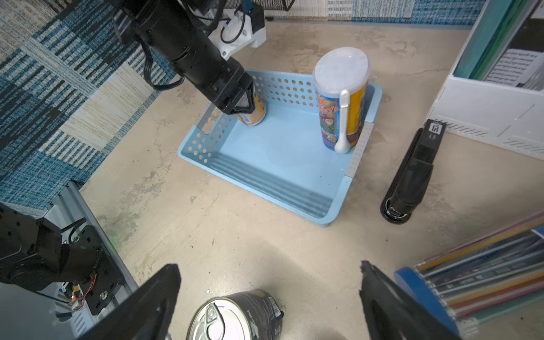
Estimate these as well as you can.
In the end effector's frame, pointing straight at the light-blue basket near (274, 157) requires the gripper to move down.
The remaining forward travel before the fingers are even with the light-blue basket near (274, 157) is 29cm.
